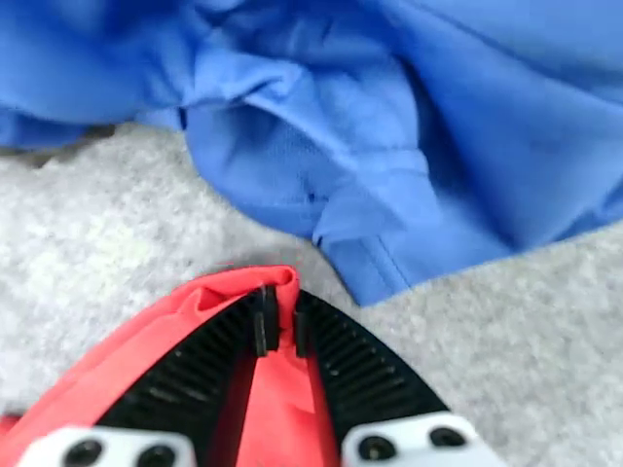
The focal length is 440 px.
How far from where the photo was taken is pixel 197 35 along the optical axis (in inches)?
3.28

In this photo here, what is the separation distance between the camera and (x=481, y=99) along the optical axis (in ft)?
0.277

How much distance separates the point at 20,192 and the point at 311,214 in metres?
0.089

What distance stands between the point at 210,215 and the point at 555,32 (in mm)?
101

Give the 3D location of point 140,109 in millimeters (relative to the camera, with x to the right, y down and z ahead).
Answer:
(-26, -20, 73)

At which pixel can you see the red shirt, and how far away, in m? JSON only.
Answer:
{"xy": [225, 293], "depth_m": 0.144}

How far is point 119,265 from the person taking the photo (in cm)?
14.7

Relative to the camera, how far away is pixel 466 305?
0.504 ft

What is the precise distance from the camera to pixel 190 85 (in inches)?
3.07

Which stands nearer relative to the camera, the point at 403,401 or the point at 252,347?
the point at 403,401

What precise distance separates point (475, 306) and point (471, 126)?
82 millimetres

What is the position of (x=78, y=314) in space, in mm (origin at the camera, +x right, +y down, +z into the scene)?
(-77, 30, 155)

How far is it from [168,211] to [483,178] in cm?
9.1

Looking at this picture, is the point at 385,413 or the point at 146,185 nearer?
the point at 385,413

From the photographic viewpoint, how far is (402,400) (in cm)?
8.5

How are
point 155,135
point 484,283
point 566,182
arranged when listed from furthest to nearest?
point 484,283 → point 155,135 → point 566,182

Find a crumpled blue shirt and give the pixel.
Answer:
(389, 136)

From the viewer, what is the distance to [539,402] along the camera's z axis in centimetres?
17.3

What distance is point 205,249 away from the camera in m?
0.144
